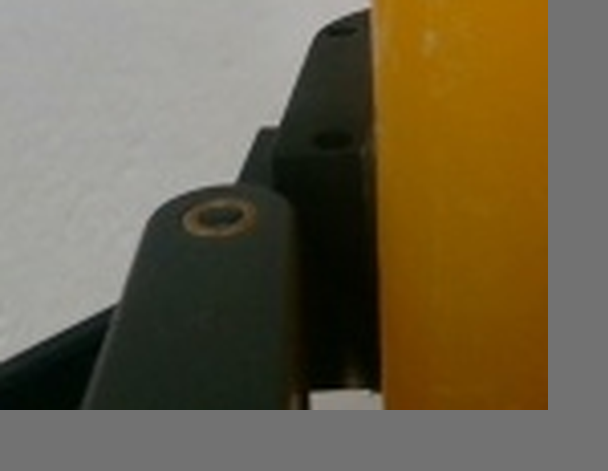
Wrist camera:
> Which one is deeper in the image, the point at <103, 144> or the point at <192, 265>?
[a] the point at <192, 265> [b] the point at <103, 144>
b
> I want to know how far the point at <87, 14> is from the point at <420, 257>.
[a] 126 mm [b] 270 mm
a
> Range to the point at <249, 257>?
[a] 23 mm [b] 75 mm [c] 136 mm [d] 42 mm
b
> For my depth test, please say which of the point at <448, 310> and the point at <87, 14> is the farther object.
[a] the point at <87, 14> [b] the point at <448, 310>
a
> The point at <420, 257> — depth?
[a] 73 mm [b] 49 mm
a
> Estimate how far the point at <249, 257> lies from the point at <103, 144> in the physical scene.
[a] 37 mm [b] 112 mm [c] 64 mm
b
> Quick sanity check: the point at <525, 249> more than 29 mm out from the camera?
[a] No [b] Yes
b
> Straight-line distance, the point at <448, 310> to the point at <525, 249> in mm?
8 mm.
